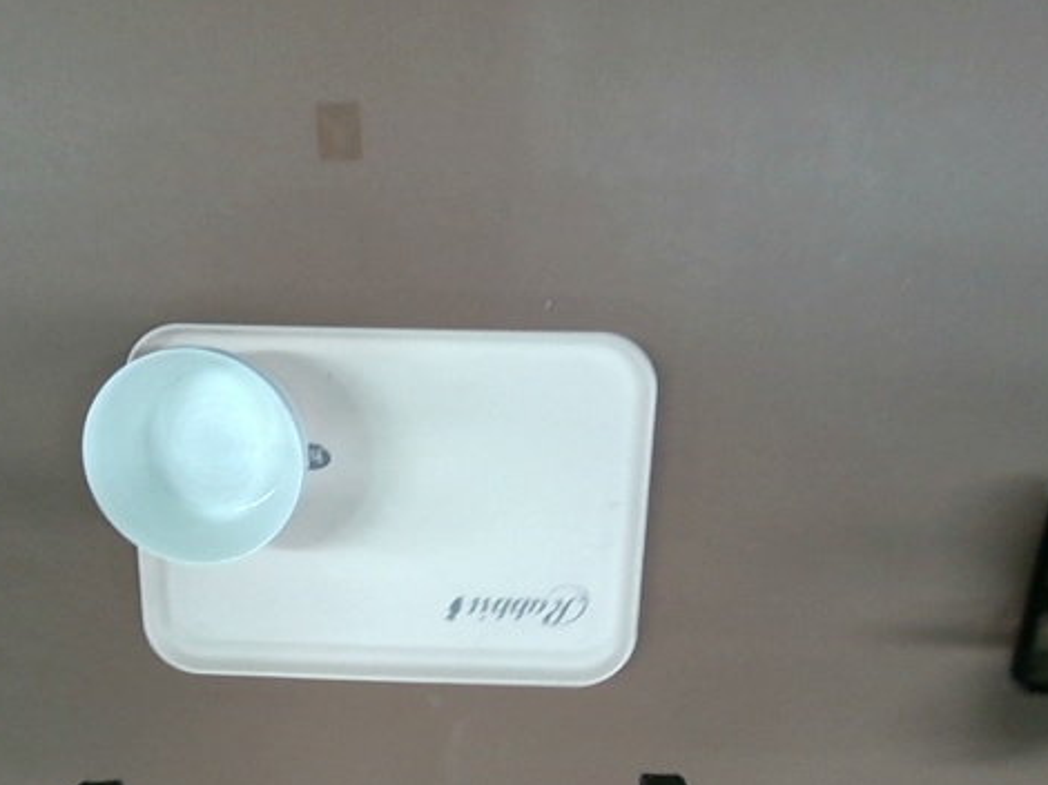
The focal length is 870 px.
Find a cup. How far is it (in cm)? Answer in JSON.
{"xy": [199, 456], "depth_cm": 50.3}
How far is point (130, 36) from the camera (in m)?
0.46
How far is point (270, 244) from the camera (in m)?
0.49
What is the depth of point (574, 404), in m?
0.51
